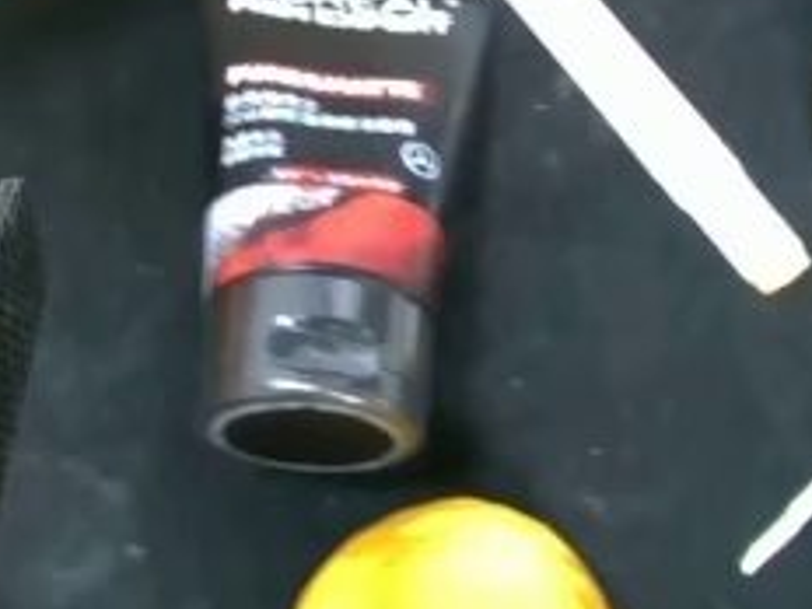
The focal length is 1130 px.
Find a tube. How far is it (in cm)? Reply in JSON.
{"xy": [344, 64], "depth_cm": 26.8}
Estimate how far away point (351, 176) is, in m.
0.244
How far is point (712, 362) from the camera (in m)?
0.277
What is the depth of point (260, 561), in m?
0.254
